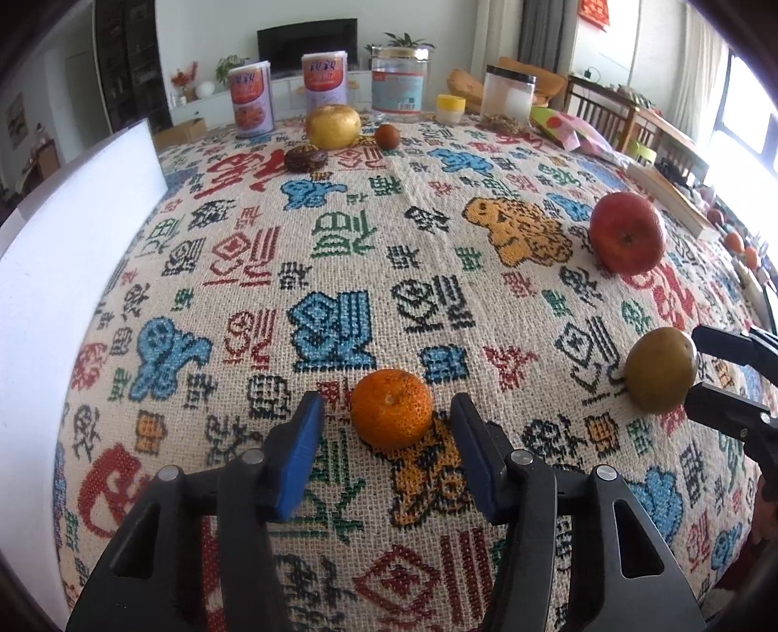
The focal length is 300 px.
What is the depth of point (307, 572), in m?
0.082
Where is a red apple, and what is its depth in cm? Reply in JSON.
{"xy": [627, 236], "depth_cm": 15.7}
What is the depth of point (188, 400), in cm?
12.3
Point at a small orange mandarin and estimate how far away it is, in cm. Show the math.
Location: (390, 400)
Edge pixels: (350, 409), (432, 409)
Apparent size = 432 - 350 = 82 px
True size ≈ 3.0 cm
Depth = focal length * true size / apparent size = 300 * 3.0 / 82 = 11.0 cm
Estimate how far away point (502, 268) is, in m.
0.185
